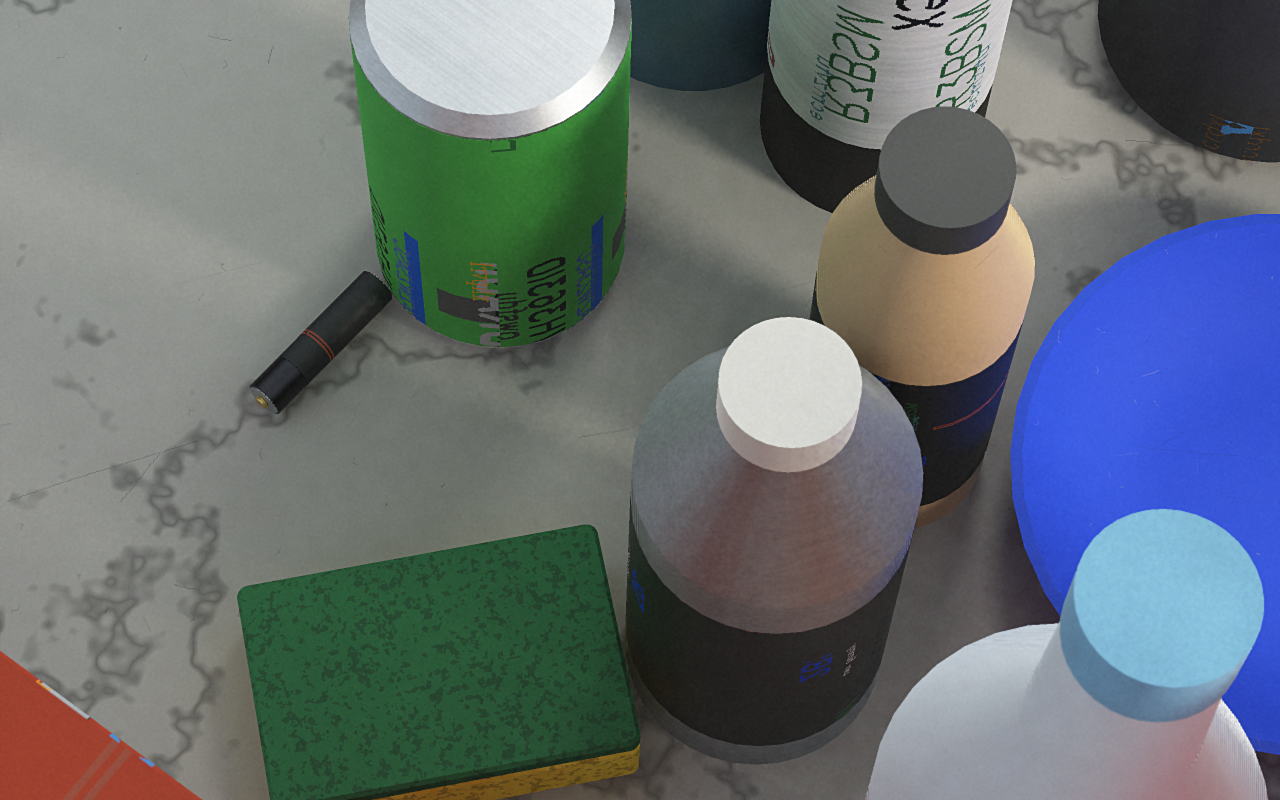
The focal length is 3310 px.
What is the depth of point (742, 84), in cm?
90.3
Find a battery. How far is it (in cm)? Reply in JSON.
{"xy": [320, 342], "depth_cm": 85.7}
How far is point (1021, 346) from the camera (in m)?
0.872
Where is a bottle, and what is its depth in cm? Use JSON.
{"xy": [933, 287], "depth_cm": 73.8}
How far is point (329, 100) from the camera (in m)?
0.898
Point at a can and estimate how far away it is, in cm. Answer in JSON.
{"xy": [495, 158], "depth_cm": 76.9}
